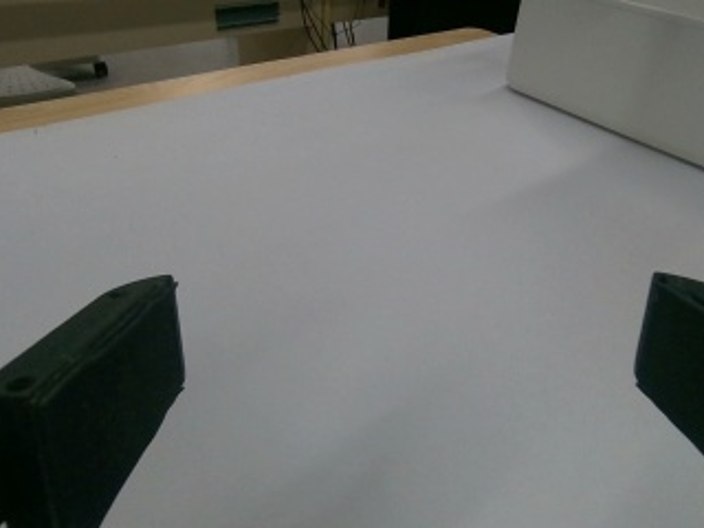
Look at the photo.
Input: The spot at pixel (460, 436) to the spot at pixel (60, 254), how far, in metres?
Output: 0.206 metres
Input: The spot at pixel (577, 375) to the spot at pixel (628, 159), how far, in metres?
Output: 0.233 metres
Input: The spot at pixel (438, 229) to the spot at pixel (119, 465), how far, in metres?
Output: 0.225 metres
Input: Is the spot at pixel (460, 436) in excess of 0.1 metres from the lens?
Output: Yes
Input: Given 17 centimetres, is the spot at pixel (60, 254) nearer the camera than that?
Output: No
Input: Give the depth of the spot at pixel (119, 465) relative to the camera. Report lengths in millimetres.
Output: 72 millimetres
